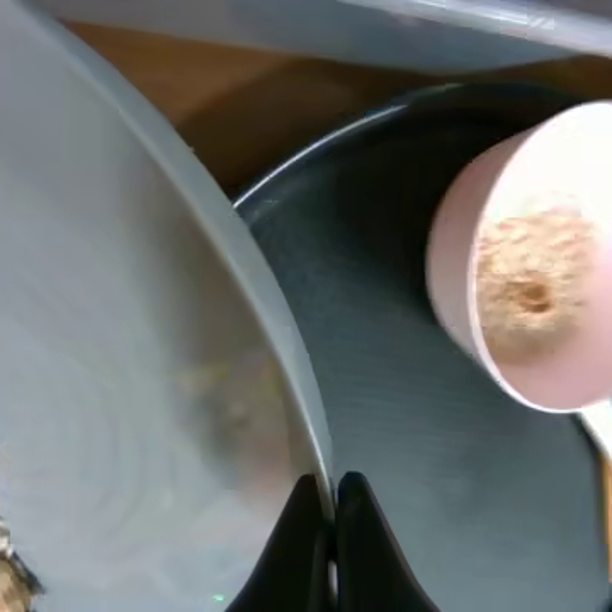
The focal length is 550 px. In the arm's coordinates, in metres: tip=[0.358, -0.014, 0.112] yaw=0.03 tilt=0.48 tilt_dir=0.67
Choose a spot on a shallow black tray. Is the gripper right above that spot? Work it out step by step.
Shallow black tray: at (481, 470)
Going straight down, the gripper lands at: (209, 346)
Gap right in the picture ≈ 0.132 m
Gap up in the picture ≈ -0.075 m
Picture right, in the arm's axes = (cos(yaw), sin(yaw)) = (cos(0.03), sin(0.03)) = (1.000, 0.030)
Picture up, in the arm's axes = (-sin(yaw), cos(yaw)) = (-0.030, 1.000)
Move = gap right · picture right + gap up · picture up = 0.132 · (1.000, 0.030) + (-0.075) · (-0.030, 1.000) = (0.134, -0.071) m
New position = tip + move = (0.358, -0.014) + (0.134, -0.071) = (0.492, -0.085) m
Distance to move = √(0.134² + (-0.071)²) = 0.152 m
Lined up (within 0.02 m)? 0.152 ≥ 0.02, so no
